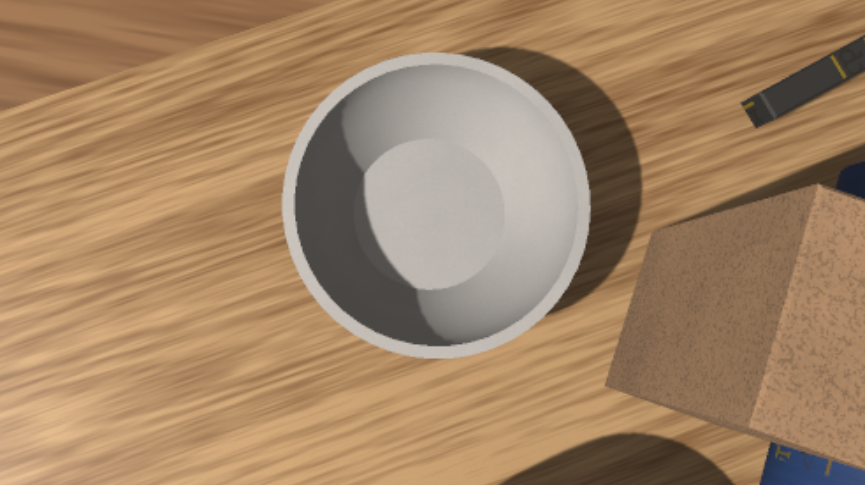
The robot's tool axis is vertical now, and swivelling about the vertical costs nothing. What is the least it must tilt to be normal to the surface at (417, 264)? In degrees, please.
0
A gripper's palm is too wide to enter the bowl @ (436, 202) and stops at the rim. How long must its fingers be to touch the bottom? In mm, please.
27
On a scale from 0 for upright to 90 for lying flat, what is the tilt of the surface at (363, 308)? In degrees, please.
26
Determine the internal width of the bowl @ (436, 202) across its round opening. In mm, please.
77
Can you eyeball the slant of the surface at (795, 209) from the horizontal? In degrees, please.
90
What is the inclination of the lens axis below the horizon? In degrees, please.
84
